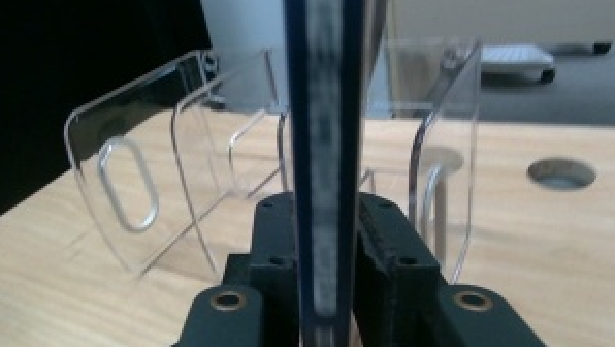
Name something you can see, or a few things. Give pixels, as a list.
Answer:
- clear box [157,170]

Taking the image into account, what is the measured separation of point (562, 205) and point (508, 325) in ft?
1.073

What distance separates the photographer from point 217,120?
39.3 centimetres

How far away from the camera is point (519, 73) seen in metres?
1.996

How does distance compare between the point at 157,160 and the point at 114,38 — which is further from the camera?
the point at 114,38

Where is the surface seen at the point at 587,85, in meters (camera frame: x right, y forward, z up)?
(1.075, 1.801, 0.336)

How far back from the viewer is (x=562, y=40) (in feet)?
4.477

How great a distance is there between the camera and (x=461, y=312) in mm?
71

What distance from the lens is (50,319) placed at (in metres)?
0.342

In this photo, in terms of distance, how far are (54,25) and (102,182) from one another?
1354 mm

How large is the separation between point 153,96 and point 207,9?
1.603 m

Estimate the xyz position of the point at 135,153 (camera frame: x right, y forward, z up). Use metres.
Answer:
(-0.138, 0.352, 0.016)

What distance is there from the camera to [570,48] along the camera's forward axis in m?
2.117

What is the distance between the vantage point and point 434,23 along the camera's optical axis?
148.7 cm

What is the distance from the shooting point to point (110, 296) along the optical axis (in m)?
0.352

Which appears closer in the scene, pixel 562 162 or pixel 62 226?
pixel 562 162

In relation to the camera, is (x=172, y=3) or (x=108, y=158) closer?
(x=108, y=158)

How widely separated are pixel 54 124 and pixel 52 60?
0.667 feet
